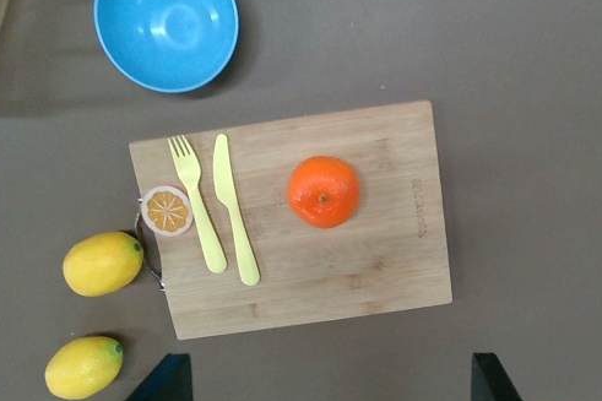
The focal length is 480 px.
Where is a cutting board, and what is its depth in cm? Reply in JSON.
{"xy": [298, 215], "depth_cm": 48.2}
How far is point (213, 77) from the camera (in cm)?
46.0
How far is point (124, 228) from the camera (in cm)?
54.2
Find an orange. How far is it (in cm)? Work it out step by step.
Position in the image: (323, 190)
Edge pixels: (287, 192), (359, 192)
Apparent size = 359 - 287 = 72 px
Real size ≈ 7.3 cm
Distance = focal length · real size / apparent size = 480 · 7.3 / 72 = 48.7 cm
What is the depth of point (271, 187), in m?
0.523
